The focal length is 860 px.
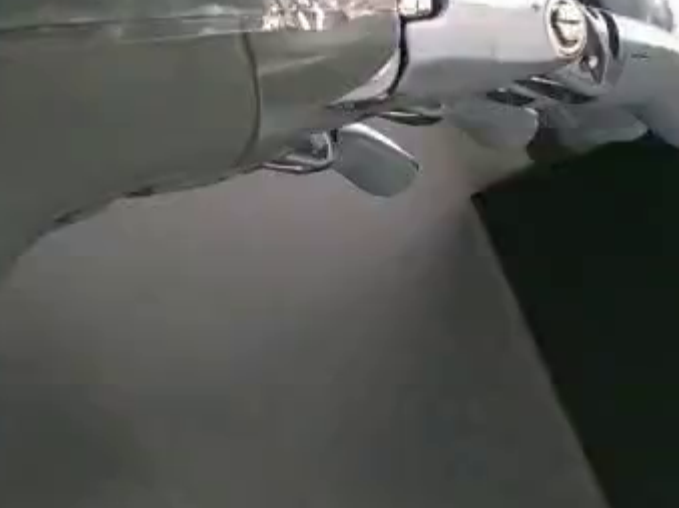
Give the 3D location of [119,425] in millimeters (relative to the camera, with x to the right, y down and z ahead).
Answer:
(-46, 37, 195)

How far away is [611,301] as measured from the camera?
26.8 centimetres

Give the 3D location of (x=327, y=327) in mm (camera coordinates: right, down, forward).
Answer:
(-2, 20, 242)

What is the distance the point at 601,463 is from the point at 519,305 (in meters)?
0.066

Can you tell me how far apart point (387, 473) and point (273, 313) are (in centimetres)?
5.7

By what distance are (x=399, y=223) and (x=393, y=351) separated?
0.042 metres

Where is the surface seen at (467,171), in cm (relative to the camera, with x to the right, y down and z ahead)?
(4.6, -2.9, 30.3)

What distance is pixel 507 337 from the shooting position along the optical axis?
293 mm

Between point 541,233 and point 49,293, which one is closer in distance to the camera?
point 49,293

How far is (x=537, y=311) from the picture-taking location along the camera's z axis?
11.53 inches

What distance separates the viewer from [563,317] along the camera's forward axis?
11.25 inches

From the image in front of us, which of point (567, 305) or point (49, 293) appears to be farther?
point (567, 305)

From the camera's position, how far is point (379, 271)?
26.2 cm

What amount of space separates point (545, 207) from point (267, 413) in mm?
115

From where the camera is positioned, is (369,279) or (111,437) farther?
(369,279)

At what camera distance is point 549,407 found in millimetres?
298

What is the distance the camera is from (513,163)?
321 millimetres

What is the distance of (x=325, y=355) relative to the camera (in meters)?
0.239

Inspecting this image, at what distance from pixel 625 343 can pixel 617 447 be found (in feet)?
0.142

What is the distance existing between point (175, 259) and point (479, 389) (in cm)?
11.2

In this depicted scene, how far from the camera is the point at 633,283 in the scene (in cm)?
26.0
